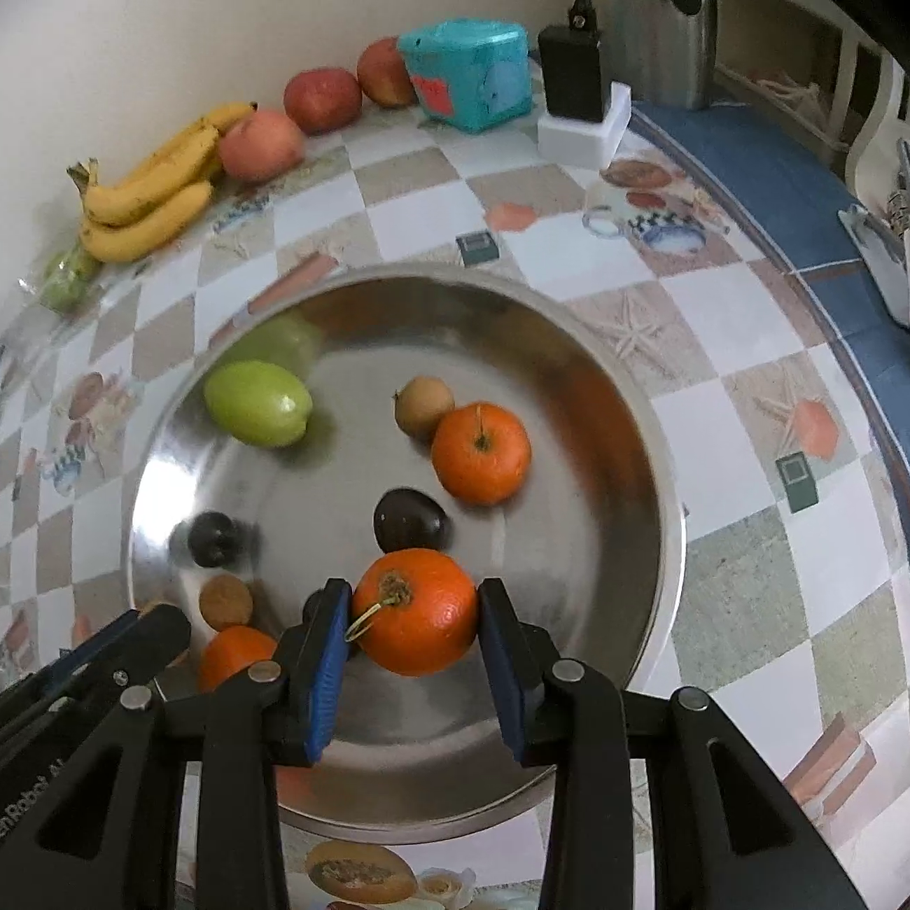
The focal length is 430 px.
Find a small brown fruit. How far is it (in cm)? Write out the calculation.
Position in the image: (423, 403)
Opposite edges: (402, 431), (441, 380)
Apparent size = sqrt((441 - 402)^2 + (431 - 380)^2) = 64 px
Real size ≈ 2.5 cm
Distance = focal length * real size / apparent size = 430 * 2.5 / 64 = 16.8 cm
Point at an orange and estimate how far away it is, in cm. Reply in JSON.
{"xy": [414, 610], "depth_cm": 10.6}
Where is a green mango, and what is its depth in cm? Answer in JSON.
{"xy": [257, 413], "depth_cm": 17.6}
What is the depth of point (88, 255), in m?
0.326
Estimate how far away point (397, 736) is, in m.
0.151
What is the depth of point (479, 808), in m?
0.108
